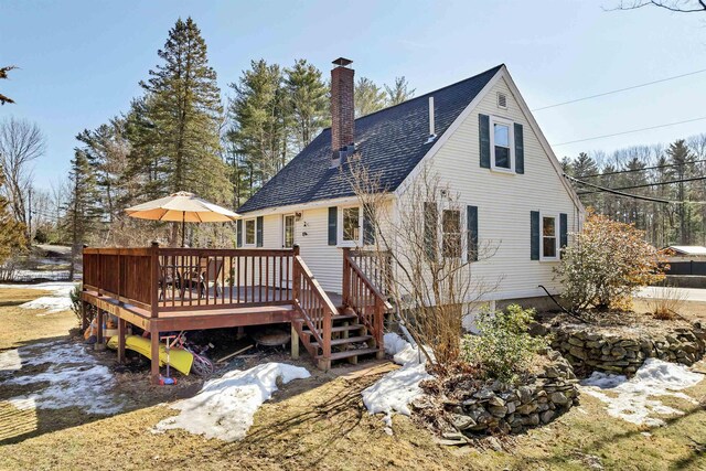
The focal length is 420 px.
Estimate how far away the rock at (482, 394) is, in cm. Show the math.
Edges: (473, 394), (495, 394)
Physical span ≈ 25.6 cm
Span in the image = 495 − 473 = 22 px
Distance = focal length × physical span / span in the image = 420 × 25.6 / 22 = 488.7 cm
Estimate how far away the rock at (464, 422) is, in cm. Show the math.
Edges: (451, 420), (476, 425)
Physical span ≈ 28.1 cm
Span in the image = √((476 − 451)² + (425 − 420)²) = 25 px
Distance = focal length × physical span / span in the image = 420 × 28.1 / 25 = 472.1 cm
